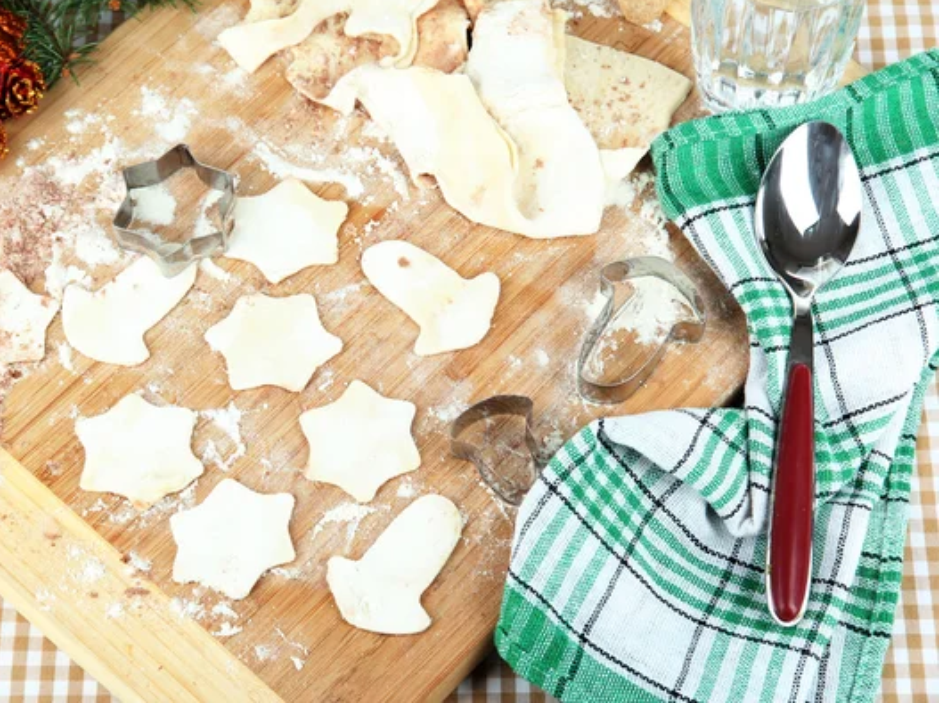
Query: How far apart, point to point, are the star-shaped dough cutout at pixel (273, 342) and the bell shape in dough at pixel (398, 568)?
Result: Roughly 107mm.
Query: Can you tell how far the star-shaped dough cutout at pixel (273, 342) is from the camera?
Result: Roughly 865mm.
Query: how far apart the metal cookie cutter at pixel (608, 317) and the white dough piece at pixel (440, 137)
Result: Roughly 104mm.
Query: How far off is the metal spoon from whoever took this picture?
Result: Roughly 865mm.
